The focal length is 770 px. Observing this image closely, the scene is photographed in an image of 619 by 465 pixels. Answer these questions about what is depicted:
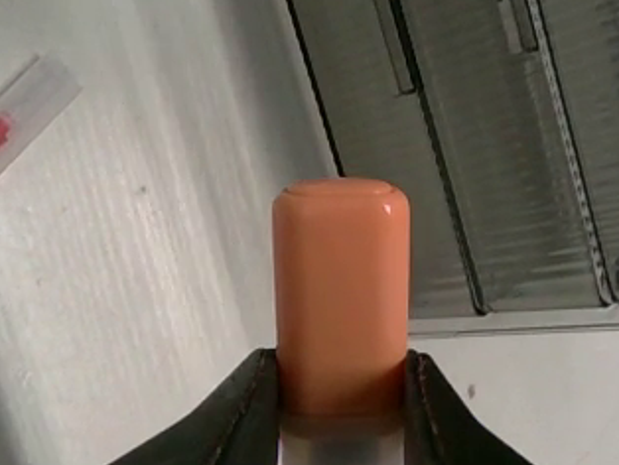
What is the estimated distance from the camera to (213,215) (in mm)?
279

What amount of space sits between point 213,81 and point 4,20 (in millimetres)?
73

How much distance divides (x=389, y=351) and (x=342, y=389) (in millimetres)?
10

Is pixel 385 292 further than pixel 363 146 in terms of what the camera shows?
No

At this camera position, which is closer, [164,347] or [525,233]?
[164,347]

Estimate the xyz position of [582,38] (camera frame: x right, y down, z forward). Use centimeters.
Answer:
(9.1, -6.4, 25.3)

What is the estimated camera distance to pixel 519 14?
266mm

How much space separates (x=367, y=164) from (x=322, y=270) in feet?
0.618

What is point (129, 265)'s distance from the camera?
0.255 meters

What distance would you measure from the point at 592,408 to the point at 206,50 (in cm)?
30.0

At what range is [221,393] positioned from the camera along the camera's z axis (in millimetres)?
119

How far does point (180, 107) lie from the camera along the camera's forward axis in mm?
277

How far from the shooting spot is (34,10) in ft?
0.812

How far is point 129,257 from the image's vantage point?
10.07 inches

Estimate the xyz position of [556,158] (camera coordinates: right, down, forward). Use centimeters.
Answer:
(8.8, -2.6, 26.9)

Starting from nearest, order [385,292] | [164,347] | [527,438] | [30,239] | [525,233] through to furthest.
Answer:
[385,292]
[30,239]
[164,347]
[525,233]
[527,438]

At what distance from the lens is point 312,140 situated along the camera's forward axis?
0.316m
